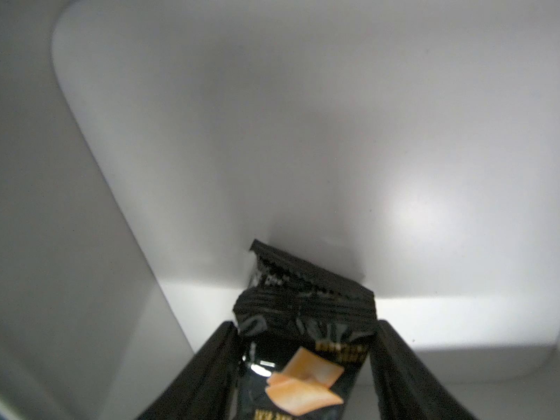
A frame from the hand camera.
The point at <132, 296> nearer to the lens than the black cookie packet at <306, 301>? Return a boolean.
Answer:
False
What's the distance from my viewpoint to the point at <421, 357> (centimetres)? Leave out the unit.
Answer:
11.5
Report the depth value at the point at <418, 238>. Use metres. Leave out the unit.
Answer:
0.089
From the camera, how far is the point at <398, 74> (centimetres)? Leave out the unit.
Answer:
6.8
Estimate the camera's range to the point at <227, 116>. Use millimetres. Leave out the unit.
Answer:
81
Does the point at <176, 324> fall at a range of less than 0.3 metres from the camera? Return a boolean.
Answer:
True
